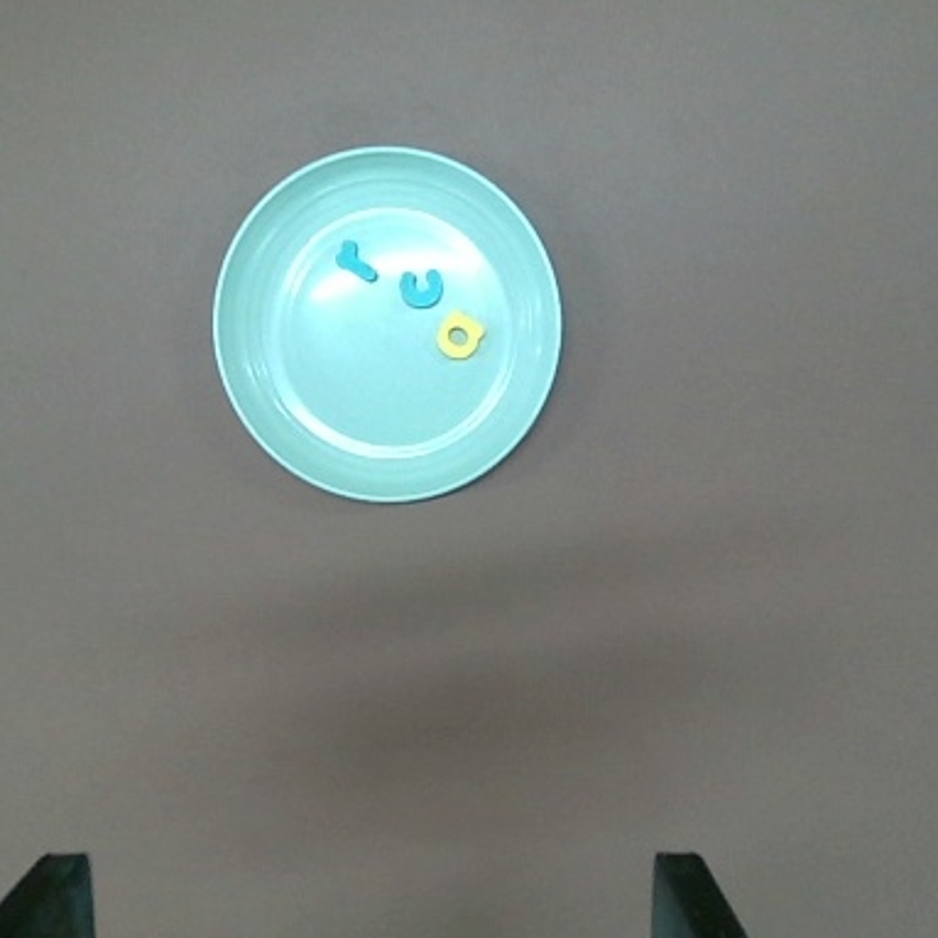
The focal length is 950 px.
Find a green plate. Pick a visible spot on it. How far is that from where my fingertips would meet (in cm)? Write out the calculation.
Where the fingertips would meet: at (376, 874), depth ~ 16.4 cm
Green plate: at (356, 383), depth ~ 55.9 cm
Forward = object depth - fingertip depth = 55.9 - 16.4 = 39.5 cm
Right of the fingertips ~ -3.7 cm
Down from the fingertips ~ -14.0 cm
Total distance = sqrt(forward**2 + right**2 + down**2) = sqrt(39.5**2 + (-3.7)**2 + (-14.0)**2) = 42.1 cm
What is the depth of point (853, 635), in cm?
58.3
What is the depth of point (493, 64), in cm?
53.4
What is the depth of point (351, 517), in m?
0.58
